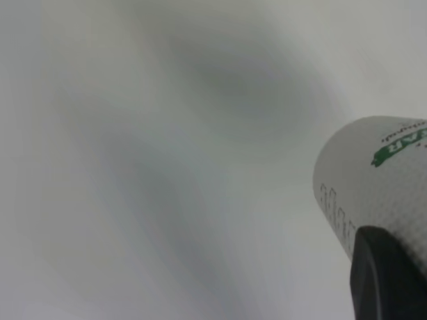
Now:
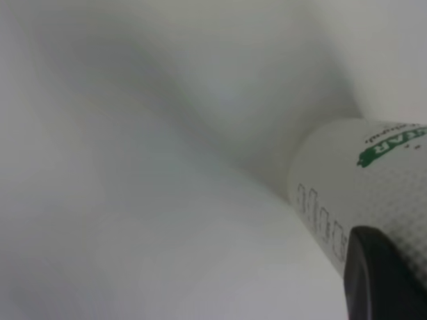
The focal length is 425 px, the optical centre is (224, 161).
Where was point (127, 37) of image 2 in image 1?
[205, 51]
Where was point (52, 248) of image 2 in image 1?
[166, 187]
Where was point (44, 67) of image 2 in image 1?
[158, 75]
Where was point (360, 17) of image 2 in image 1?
[364, 19]
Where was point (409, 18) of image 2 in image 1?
[404, 15]
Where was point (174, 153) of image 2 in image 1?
[238, 123]
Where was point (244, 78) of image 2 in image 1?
[282, 70]
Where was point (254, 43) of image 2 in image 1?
[288, 45]
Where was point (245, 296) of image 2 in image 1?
[294, 223]
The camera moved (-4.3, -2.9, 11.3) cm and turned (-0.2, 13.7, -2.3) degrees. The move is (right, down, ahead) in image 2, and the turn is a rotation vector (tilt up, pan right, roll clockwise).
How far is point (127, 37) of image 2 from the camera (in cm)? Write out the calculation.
Match in image 1: (205, 51)
Lens distortion: small
Without the rotation = (205, 51) rotated by (0.2, -13.7, 2.3) degrees = (105, 42)
Disparity in x = 105 - 127 = -22 px
Pixels from centre = 105 - 224 = -119 px
Depth = (focal length × move right - pixels from centre × move ahead) / disparity = (425 × (-4.3) - (-119) × 11.3) / (-22) = (-1827.5 - (-1344.7)) / (-22) = -482.8 / (-22) = 21.9 cm
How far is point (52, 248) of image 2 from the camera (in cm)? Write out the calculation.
Match in image 1: (166, 187)
Lens distortion: small
Without the rotation = (166, 187) rotated by (0.2, -13.7, 2.3) degrees = (56, 183)
Disparity in y = 183 - 248 = -65 px
Pixels from centre = 183 - 161 = 22 px
Depth = (focal length × move down - pixels from centre × move ahead) / disparity = (425 × (-2.9) - 22 × 11.3) / (-65) = (-1232.5 - 248.6) / (-65) = -1481.1 / (-65) = 22.8 cm
